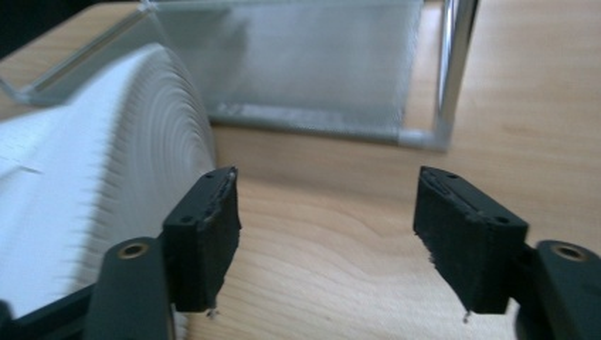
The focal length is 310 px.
Input: What's the length of the vector from pixel <340, 36> to pixel <173, 231>?
A. 21.6 centimetres
B. 33.6 centimetres
Output: B
Input: What's the length of the vector from pixel <481, 211> to pixel <60, 250>?
A. 72.6 centimetres
B. 40.8 centimetres
C. 12.9 centimetres
D. 23.0 centimetres
Output: C
Input: What's the length of the vector from pixel <413, 170> to pixel <503, 16>?
A. 11.8 centimetres
B. 24.1 centimetres
Output: B
Input: Need depth of pixel <60, 250> from the camera.
A. 21.0 centimetres
B. 10.3 centimetres
C. 2.5 centimetres
D. 5.1 centimetres
Output: B
Input: What is the distance between the camera and pixel <503, 16>?
A. 32.5 centimetres
B. 66.1 centimetres
C. 134.4 centimetres
D. 16.0 centimetres
Output: A
Input: Which has the larger depth value, pixel <413, 170> or pixel <173, 231>?
A. pixel <173, 231>
B. pixel <413, 170>
Output: B
